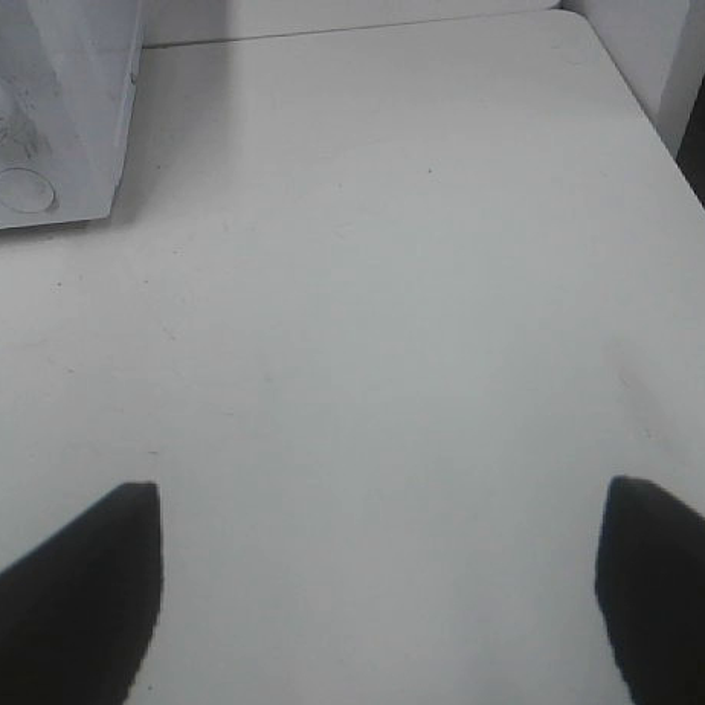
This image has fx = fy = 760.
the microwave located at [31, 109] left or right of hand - left
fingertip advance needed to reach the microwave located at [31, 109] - 36 cm
